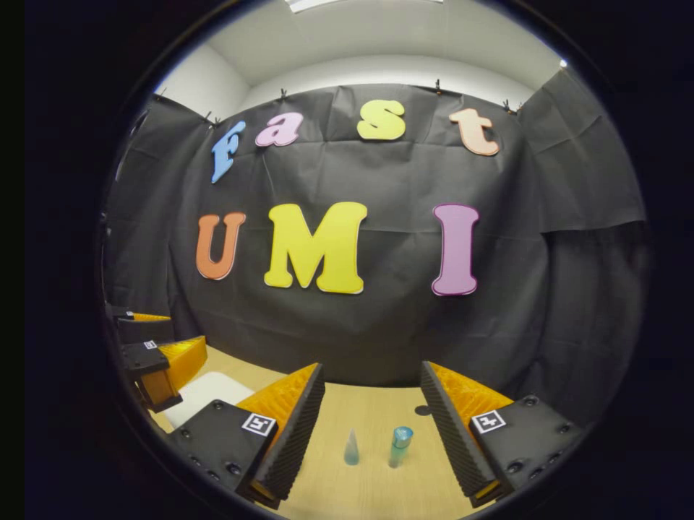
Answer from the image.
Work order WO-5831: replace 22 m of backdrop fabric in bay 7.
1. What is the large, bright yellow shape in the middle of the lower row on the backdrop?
It is a decorative letter M.
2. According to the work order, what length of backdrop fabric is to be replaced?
The work order specifies 22 m of backdrop fabric.
3. Compute the depth of the surface at 438,356 in camera coordinates. (Unit: cm) Reply in plain English.
Looks like 67.3 centimeters.
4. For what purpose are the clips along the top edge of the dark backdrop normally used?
They are normally used to hold fabric or similar material in place.
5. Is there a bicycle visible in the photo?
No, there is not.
6. Let me check the distance from the surface at 398,451 to the teal tube at 400,445. (Unit: cm) Reply in plain English.
The distance is about 2.5 centimeters.
7. does the camera sit more than 200 centimeters from the black cloth wall at 371,332
no
8. What depth does the camera see the surface at 280,312 at (cm)? Reply in plain English.
It's roughly 78.0 centimeters from the lens.
